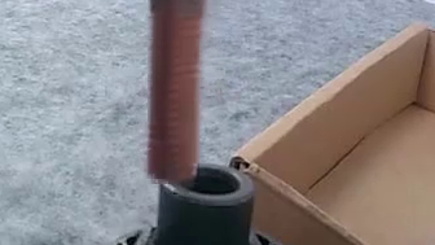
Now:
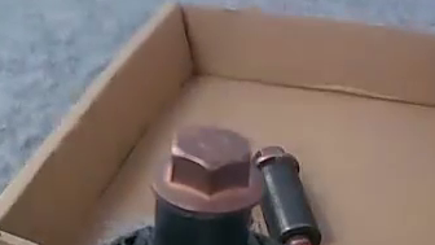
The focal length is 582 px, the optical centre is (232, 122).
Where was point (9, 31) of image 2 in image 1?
[226, 17]
